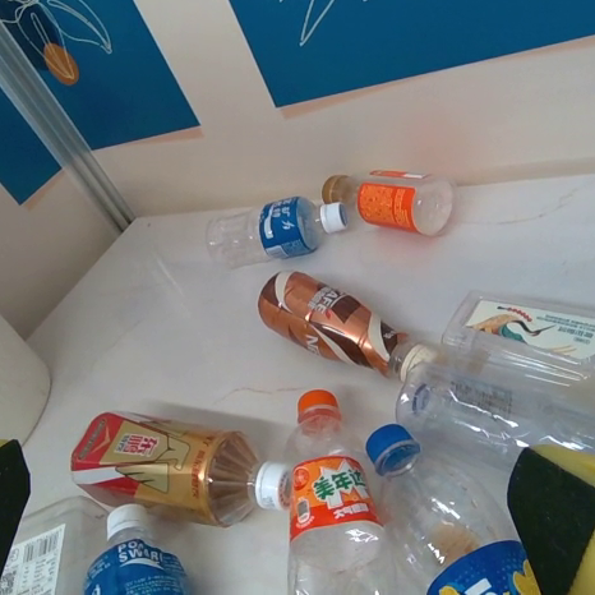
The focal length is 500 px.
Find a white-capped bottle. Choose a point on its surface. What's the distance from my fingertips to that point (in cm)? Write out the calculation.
Where the fingertips would meet: at (267, 468), depth ≈ 9.4 cm
White-capped bottle: at (290, 227), depth ≈ 53.5 cm
Forward = object depth - fingertip depth = 53.5 - 9.4 = 44.1 cm
Right of the fingertips ≈ 3.1 cm
Down from the fingertips ≈ -9.8 cm
Distance = √(forward² + right² + down²) = √(44.1² + 3.1² + (-9.8)²) = 45.3 cm
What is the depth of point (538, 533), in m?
0.09
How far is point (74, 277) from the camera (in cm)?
84.0
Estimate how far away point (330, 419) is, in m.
0.34
